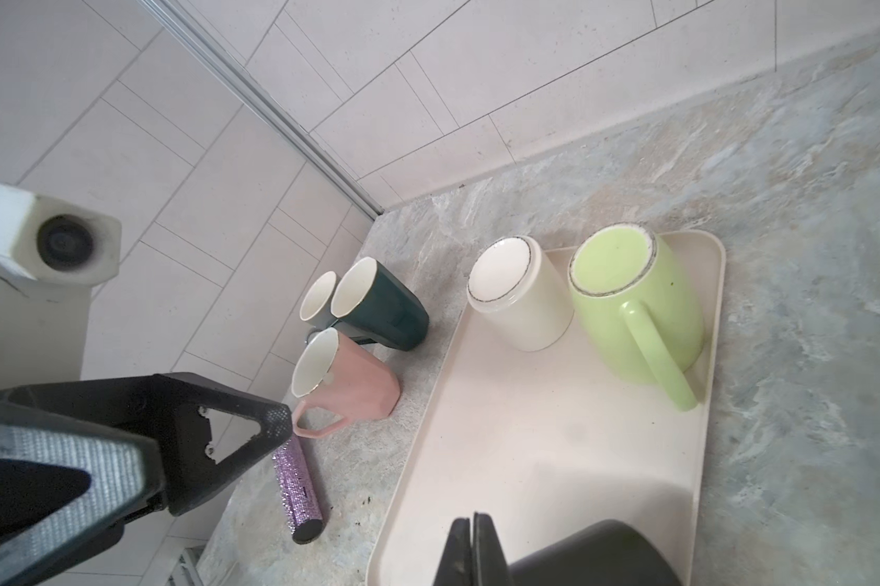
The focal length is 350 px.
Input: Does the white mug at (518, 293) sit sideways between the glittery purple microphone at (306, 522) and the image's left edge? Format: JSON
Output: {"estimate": "no"}
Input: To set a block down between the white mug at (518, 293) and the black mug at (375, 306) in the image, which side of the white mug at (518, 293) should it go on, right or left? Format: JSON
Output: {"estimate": "left"}
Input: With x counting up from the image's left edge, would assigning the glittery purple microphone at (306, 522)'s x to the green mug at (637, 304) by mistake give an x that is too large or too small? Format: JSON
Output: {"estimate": "too small"}
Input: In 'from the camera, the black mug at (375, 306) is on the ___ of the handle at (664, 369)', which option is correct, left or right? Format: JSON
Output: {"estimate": "left"}
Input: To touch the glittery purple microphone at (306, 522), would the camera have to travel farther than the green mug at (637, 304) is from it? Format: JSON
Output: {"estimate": "yes"}
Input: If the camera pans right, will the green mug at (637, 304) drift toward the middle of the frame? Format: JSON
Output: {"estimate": "yes"}
